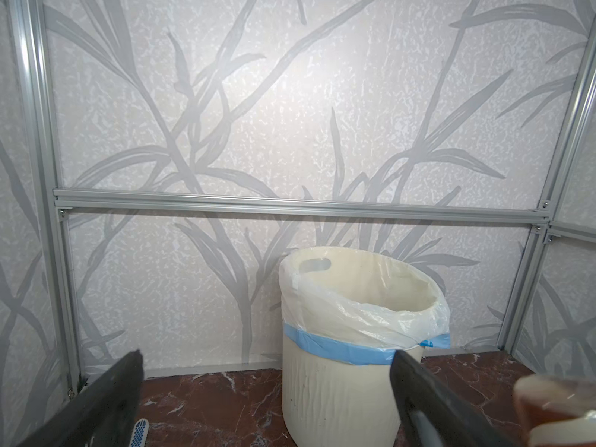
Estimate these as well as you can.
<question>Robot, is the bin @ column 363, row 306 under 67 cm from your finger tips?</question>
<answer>Yes.</answer>
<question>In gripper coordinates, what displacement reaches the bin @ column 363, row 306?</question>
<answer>12.9 cm to the right, then 15.0 cm down, then 18.4 cm forward.</answer>
